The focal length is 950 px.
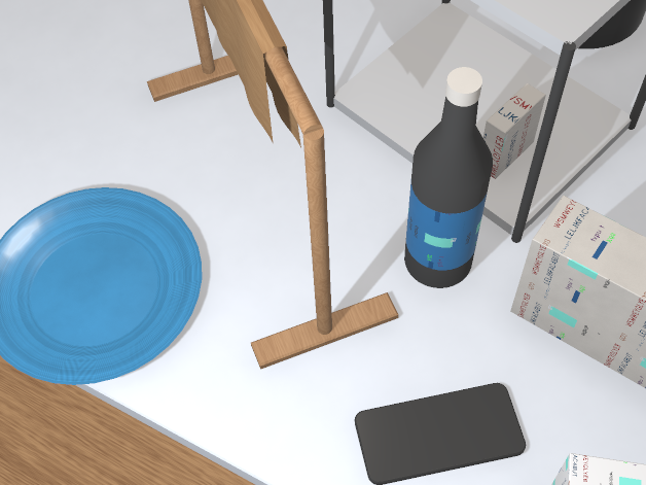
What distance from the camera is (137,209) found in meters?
1.106

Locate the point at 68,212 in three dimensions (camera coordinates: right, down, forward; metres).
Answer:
(-0.300, -0.035, 1.108)

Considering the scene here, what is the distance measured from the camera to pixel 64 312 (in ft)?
3.448

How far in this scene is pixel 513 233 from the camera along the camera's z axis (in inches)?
42.36

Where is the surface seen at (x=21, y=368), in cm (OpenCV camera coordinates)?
(-32.1, 13.3, 99.7)

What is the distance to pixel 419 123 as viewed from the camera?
1.160 meters

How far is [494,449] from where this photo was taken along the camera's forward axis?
95.3 cm

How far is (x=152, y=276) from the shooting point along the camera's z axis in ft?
3.518

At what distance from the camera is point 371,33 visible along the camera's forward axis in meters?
1.262

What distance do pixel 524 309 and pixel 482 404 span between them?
11.5 centimetres

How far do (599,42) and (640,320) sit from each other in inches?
18.16

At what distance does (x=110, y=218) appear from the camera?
1.108 meters

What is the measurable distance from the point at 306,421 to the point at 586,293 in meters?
0.308

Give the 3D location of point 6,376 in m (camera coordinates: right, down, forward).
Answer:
(-0.582, 0.246, 1.725)

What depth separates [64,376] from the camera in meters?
0.993

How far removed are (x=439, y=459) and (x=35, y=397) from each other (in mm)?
988
